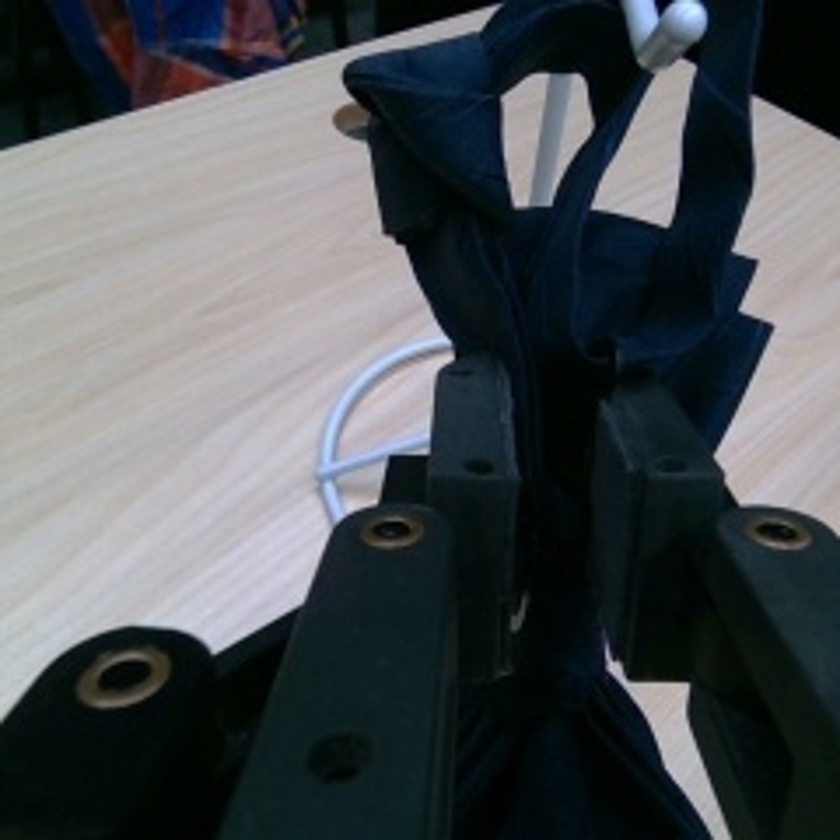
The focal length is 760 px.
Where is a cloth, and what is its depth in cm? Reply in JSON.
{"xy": [162, 47], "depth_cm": 93.0}
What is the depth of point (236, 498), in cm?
28.1
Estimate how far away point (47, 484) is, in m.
0.275
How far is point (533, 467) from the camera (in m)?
0.111
